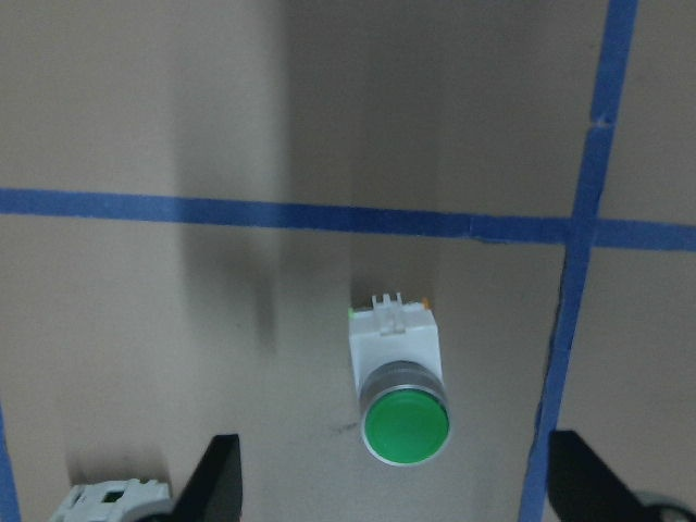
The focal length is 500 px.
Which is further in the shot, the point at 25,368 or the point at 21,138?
the point at 25,368

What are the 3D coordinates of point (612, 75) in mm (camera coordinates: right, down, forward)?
(90, -64, 175)

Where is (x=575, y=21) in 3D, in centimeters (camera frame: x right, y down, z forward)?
(7.5, -8.1, 17.0)

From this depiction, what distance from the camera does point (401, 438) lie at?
147 millimetres

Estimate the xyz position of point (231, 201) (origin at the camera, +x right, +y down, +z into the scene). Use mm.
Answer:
(-46, -21, 186)

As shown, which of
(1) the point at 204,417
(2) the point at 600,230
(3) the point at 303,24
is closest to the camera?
(3) the point at 303,24

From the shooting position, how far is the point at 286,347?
0.20m

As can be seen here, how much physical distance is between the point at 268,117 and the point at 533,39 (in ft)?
0.31

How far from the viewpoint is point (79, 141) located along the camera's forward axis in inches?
7.10

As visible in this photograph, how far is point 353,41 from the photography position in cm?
17.2

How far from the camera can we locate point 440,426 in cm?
14.6

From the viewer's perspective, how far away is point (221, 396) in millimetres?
210

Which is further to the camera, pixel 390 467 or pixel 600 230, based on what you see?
pixel 390 467

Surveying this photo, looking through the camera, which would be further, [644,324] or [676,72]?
[644,324]

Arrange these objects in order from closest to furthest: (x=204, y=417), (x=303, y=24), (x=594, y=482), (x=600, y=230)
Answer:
1. (x=594, y=482)
2. (x=303, y=24)
3. (x=600, y=230)
4. (x=204, y=417)

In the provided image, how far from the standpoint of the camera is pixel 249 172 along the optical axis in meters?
0.18

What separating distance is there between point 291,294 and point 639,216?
13.6cm

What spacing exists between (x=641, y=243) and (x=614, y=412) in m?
0.07

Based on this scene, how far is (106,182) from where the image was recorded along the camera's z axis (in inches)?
7.27

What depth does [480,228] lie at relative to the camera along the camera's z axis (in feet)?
0.62

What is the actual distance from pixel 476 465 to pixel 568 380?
55 mm

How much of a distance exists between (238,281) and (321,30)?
96 mm

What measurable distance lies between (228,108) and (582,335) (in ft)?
0.53
